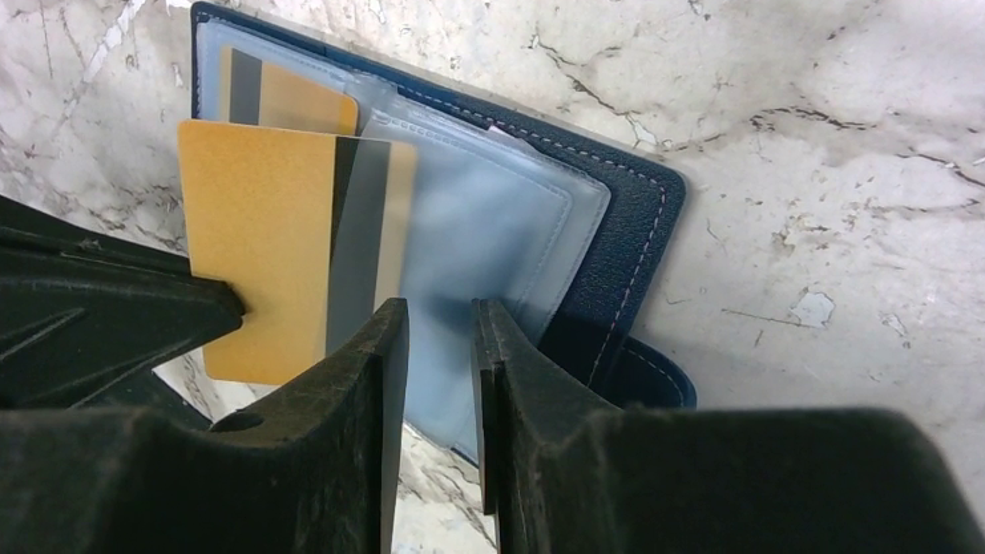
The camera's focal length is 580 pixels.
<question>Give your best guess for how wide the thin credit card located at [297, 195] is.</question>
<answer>2 in</answer>
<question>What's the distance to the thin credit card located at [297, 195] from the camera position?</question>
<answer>6 in</answer>
